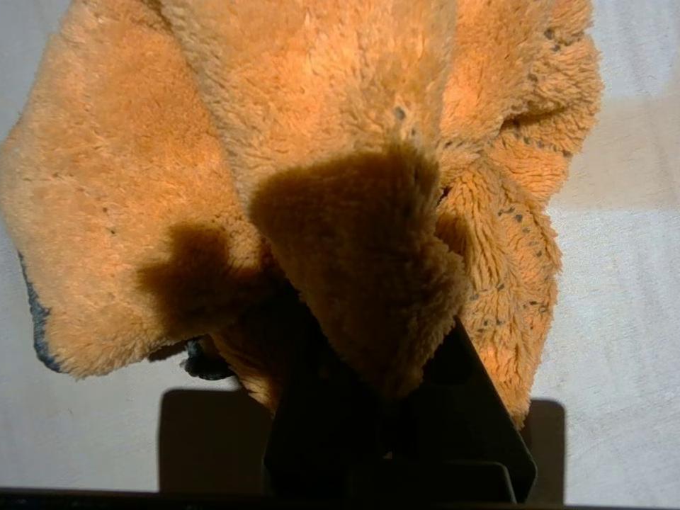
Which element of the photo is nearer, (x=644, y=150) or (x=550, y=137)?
(x=550, y=137)

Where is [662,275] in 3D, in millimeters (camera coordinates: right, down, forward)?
(116, 7, 167)

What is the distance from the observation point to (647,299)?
0.548 feet

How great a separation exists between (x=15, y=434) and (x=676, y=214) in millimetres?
262

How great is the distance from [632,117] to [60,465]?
0.819ft

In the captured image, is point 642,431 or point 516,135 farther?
point 642,431

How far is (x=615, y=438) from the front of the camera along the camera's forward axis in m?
0.166

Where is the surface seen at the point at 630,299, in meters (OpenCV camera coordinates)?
(0.105, 0.016, 0.167)

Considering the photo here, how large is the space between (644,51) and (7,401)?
27.3 centimetres

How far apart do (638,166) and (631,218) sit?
0.062ft

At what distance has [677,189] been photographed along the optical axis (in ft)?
0.544

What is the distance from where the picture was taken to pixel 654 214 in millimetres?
167

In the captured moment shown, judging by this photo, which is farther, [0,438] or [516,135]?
[0,438]

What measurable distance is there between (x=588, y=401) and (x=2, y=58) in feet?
0.843

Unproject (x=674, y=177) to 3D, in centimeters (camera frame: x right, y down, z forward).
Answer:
(11.9, -2.8, 16.6)

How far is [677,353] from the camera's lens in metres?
0.166

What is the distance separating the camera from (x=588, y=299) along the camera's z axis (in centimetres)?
16.8

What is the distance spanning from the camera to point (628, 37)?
0.544 ft

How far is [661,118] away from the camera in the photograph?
166 mm

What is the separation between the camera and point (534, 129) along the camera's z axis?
0.125m
